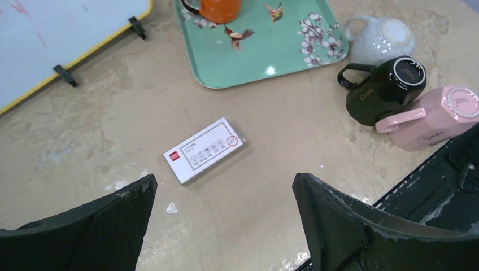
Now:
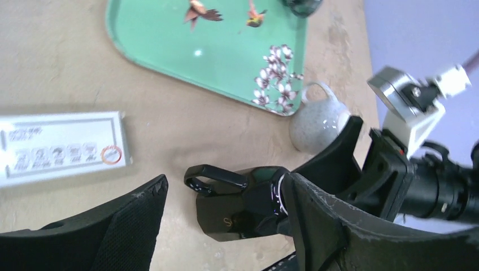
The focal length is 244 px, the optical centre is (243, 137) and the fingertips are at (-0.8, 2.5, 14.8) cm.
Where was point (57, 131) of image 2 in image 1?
[201, 140]
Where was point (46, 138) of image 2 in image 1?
[198, 146]
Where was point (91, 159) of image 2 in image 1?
[223, 147]
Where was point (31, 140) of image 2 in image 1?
[194, 150]
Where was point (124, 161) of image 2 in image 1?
[241, 141]
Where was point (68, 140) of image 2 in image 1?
[208, 143]
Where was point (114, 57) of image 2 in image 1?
[208, 93]
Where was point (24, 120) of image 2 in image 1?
[186, 142]
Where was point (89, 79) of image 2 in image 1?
[203, 111]
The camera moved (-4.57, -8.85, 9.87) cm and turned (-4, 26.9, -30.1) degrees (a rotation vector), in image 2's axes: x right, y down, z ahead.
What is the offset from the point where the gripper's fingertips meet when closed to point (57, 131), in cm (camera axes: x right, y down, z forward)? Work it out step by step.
Same point in image 1: (201, 140)
Lens distortion: small
With the camera's turn undone = (201, 140) rotated by (4, -26.9, 30.1) degrees = (78, 61)
Disparity in y = 61 - 131 = -70 px
Pixels from centre = 61 - 137 = -76 px
Depth = (focal length * move down - pixels from centre * move ahead) / disparity = (244 * (-8.85) - (-76) * 9.87) / (-70) = (-2159.4 - (-750.12)) / (-70) = -1409.28 / (-70) = 20.1 cm
Right of the camera: about -15.5 cm
Down from the camera: about -0.5 cm
From the fingertips = (right, down, depth) - fingertips = (-15.5, -0.5, 20.1) - (-0.8, 2.5, 14.8) = (-14.7, -3.0, 5.3) cm
Is that point where the fingertips would close? no
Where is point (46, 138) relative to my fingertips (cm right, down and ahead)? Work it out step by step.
Same point in image 1: (198, 146)
Lens distortion: small
With the camera's turn undone = (198, 146) rotated by (4, -26.9, 30.1) degrees = (70, 65)
Disparity in y = 65 - 138 = -73 px
Pixels from centre = 65 - 137 = -72 px
Depth = (focal length * move down - pixels from centre * move ahead) / disparity = (244 * (-8.85) - (-72) * 9.87) / (-73) = (-2159.4 - (-710.64)) / (-73) = -1448.76 / (-73) = 19.8 cm
Right of the camera: about -16.2 cm
Down from the camera: about 0.0 cm
From the fingertips = (right, down, depth) - fingertips = (-16.2, 0.0, 19.8) - (-0.8, 2.5, 14.8) = (-15.4, -2.5, 5.0) cm
Is that point where the fingertips would close? no
